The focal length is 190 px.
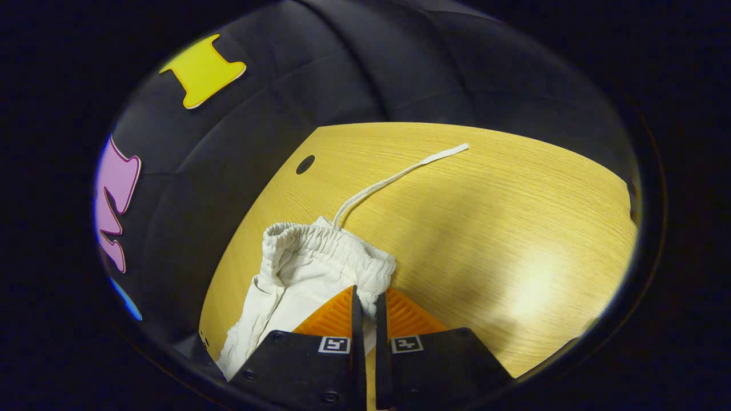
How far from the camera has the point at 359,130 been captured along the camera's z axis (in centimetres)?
32.5

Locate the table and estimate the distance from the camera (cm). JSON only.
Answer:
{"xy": [486, 216], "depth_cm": 13.0}

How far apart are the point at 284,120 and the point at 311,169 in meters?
0.22

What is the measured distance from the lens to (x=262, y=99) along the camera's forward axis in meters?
0.32

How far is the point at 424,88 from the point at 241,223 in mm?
643

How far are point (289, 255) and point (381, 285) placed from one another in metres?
0.11

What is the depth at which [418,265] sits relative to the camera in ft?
0.46

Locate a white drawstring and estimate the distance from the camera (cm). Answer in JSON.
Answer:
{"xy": [400, 174], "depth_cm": 20.1}

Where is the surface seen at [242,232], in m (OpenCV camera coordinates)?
(-0.308, 0.064, 0.376)

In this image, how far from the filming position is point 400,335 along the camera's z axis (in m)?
0.07

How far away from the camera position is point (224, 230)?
386mm

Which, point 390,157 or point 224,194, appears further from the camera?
point 224,194

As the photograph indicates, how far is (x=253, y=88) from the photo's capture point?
0.908ft

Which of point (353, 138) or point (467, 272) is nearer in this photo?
point (467, 272)

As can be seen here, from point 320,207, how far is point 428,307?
197mm

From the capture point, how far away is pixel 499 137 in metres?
0.16

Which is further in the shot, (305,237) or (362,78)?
(362,78)

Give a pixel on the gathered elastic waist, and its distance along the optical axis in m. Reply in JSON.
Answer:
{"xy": [320, 251], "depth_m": 0.176}

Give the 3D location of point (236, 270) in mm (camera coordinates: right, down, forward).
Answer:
(-280, 149, 301)

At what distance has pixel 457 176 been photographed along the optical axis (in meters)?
0.17
